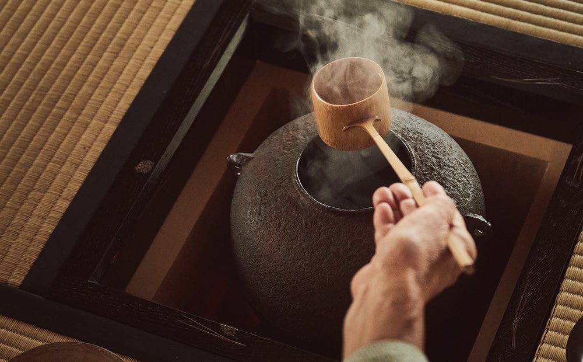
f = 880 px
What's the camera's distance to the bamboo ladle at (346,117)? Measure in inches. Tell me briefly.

That's 37.0 inches.

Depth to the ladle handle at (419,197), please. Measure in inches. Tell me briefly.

31.5 inches.

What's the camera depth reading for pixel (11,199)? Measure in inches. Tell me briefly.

Close to 44.8 inches.

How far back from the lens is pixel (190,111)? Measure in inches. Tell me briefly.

Somewhere near 46.3 inches.

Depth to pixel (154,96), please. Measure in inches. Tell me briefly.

That's 46.6 inches.

